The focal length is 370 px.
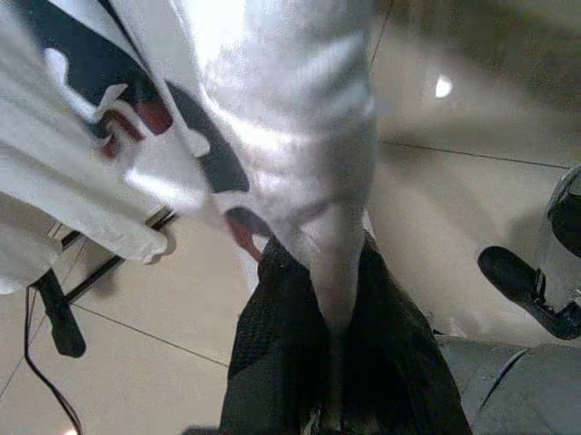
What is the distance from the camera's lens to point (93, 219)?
0.645m

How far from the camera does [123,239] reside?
730 mm

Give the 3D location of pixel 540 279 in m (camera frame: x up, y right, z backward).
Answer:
(-0.088, 0.352, -0.514)

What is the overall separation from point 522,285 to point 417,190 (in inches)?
10.06

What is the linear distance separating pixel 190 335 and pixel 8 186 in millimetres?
428

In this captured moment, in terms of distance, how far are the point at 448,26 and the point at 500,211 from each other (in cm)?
50.9

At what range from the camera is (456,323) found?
0.647 metres

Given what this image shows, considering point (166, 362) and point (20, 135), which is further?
point (166, 362)

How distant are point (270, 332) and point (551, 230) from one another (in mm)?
451

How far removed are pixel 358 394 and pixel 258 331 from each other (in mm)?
20

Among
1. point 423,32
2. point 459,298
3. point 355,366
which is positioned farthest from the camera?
point 423,32

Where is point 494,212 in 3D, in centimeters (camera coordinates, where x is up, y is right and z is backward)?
(1.0, 38.8, -69.9)

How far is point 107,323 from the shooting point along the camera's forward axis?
2.623 ft

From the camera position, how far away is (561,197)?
387mm

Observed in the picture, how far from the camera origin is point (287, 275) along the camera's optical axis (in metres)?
0.067

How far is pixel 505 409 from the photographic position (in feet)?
0.590

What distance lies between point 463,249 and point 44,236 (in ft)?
2.423

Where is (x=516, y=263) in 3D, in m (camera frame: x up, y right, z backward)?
(-0.080, 0.394, -0.639)

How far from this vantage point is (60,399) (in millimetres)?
765

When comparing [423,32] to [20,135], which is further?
[423,32]

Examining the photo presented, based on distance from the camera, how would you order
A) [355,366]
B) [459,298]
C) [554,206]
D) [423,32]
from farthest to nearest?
1. [423,32]
2. [459,298]
3. [554,206]
4. [355,366]

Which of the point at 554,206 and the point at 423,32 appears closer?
the point at 554,206

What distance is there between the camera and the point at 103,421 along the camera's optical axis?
2.392ft
